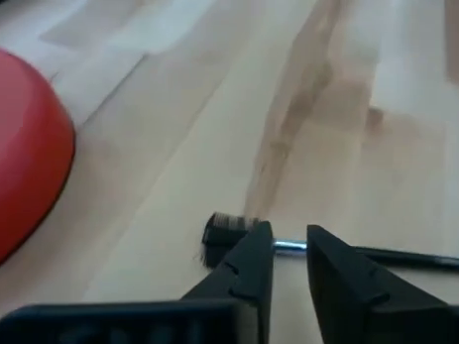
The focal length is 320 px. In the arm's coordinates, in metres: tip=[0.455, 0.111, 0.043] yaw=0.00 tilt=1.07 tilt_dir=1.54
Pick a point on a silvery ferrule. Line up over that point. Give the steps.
Silvery ferrule: pixel (288, 247)
Going straight down, the gripper lands at: (285, 270)
Error right in the image ≈ 0.002 m
Error up in the image ≈ 0.009 m
Image right, in the arm's axes = (cos(yaw), sin(yaw)) = (cos(0.00), sin(0.00)) = (1.000, 0.000)
Image up, in the arm's axes = (-sin(yaw), cos(yaw)) = (0.000, 1.000)
Move = error right × image right + error up × image up = 0.002 × (1.000, 0.000) + 0.009 × (0.000, 1.000) = (0.002, 0.009) m
Target = tip + move = (0.455, 0.111) + (0.002, 0.009) = (0.457, 0.120) m
Length of the move = √(0.002² + 0.009²) = 0.009 m
Already lined up (within 0.02 m)? 0.009 < 0.02, so yes
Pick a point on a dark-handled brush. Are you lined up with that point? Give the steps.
Dark-handled brush: pixel (439, 262)
Going straight down, the gripper lands at: (285, 270)
Error right in the image ≈ 0.064 m
Error up in the image ≈ 0.003 m
Image right, in the arm's axes = (cos(yaw), sin(yaw)) = (cos(0.00), sin(0.00)) = (1.000, 0.000)
Image up, in the arm's axes = (-sin(yaw), cos(yaw)) = (0.000, 1.000)
Move = error right × image right + error up × image up = 0.064 × (1.000, 0.000) + 0.003 × (0.000, 1.000) = (0.064, 0.003) m
Target = tip + move = (0.455, 0.111) + (0.064, 0.003) = (0.519, 0.114) m
Length of the move = √(0.064² + 0.003²) = 0.064 m
Lined up (within 0.02 m)? 0.064 ≥ 0.02, so no
